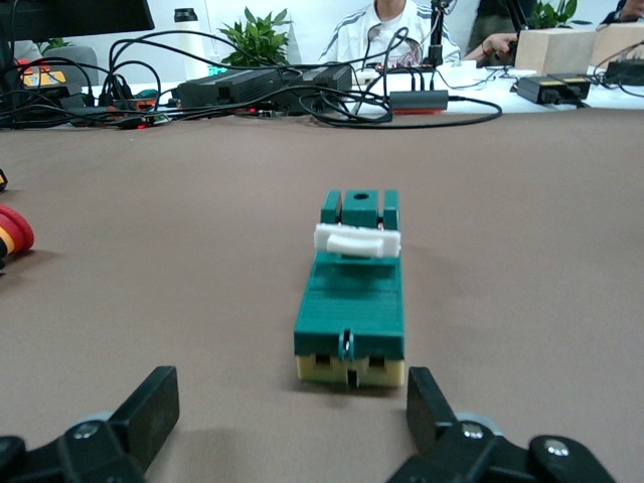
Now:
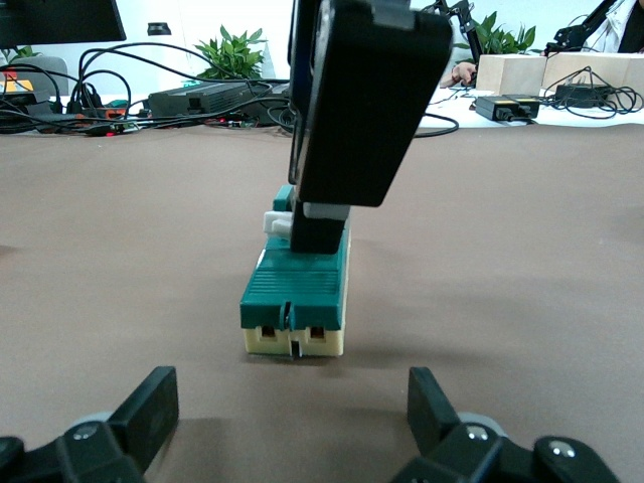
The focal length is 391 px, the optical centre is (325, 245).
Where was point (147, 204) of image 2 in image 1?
[182, 204]
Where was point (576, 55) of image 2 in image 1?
[629, 27]
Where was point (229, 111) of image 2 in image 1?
[260, 100]
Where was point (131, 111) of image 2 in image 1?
[161, 101]
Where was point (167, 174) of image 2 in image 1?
[200, 170]
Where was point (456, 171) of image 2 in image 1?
[504, 164]
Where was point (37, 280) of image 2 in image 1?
[79, 289]
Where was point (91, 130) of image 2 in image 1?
[122, 123]
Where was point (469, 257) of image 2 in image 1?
[531, 266]
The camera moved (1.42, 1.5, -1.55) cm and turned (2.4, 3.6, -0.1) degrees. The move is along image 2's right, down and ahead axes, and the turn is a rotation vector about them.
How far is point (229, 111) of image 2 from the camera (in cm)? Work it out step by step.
Match in image 1: (260, 100)
Lens distortion: small
Without the rotation = (260, 100) rotated by (-2.4, -3.6, 0.1) degrees = (236, 117)
Parallax in x = 236 − 229 = 7 px, too small to triangulate
Depth by eye ≈ 64.9 cm
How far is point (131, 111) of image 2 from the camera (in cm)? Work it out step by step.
Match in image 1: (161, 101)
Lens distortion: small
Without the rotation = (161, 101) rotated by (-2.4, -3.6, 0.1) degrees = (134, 115)
Parallax in y = 115 − 111 = 4 px, too small to triangulate
Depth by eye ≈ 79.2 cm
